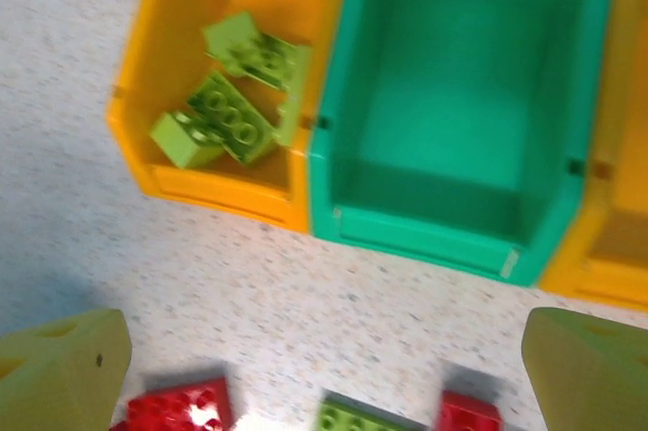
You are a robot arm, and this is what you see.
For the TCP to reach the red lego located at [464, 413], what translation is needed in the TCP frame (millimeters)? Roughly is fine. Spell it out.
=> seventy-six millimetres to the right, one hundred forty-seven millimetres down and eighty millimetres forward
